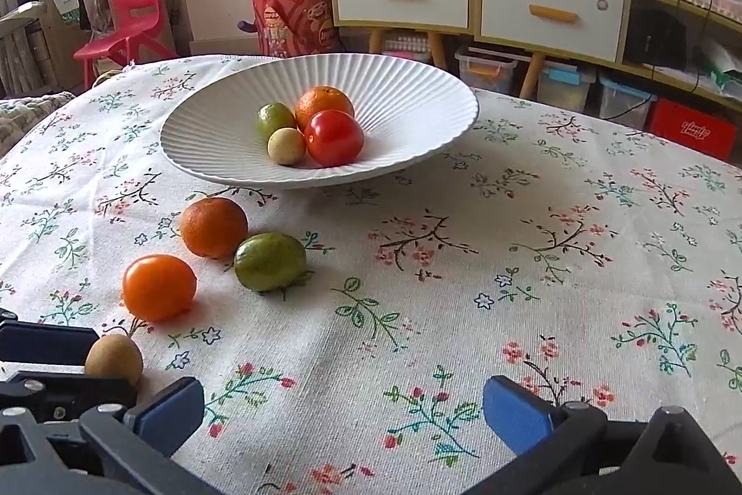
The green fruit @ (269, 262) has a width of three centimetres.
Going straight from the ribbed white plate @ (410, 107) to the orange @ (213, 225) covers seventeen centimetres.
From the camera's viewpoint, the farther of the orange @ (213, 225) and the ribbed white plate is the ribbed white plate.
